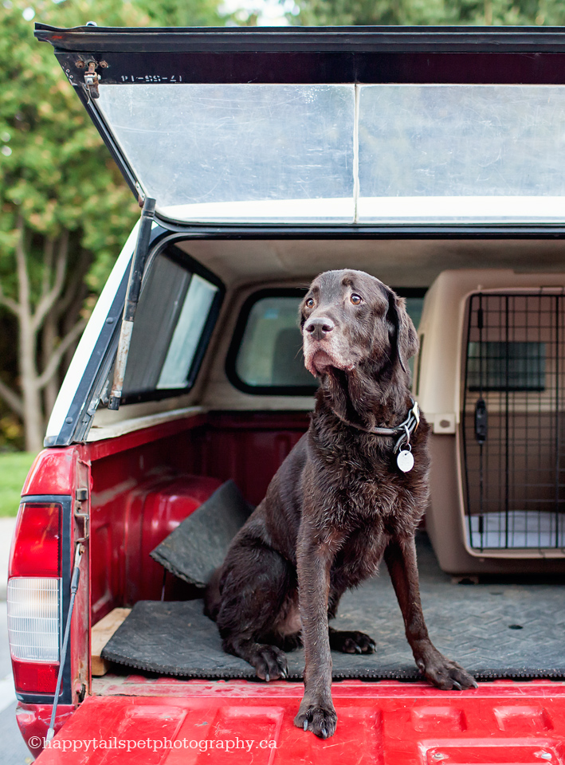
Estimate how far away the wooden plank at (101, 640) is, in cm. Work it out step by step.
Opposite edges: (117, 607), (92, 675)
Physical size: about 26.9 cm
Size in the image = sqrt((117 - 92)^2 + (675 - 607)^2) = 72 px
Focal length: about 630 px
Distance = focal length * physical size / size in the image = 630 * 26.9 / 72 = 235.4 cm
